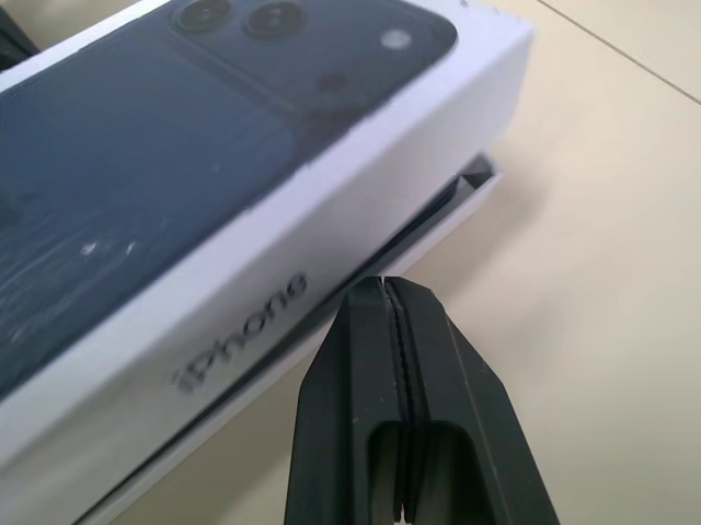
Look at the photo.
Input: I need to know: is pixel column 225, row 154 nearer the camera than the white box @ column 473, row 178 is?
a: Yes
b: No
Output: a
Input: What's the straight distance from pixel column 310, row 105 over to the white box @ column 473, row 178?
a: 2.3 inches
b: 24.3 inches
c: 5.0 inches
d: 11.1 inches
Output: a
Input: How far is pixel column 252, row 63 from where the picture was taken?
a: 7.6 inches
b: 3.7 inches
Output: b
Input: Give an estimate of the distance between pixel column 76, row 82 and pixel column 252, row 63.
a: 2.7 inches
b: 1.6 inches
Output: b
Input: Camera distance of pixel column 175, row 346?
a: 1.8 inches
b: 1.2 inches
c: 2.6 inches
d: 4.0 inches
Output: c
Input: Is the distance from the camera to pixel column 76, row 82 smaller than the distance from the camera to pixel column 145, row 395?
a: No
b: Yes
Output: a
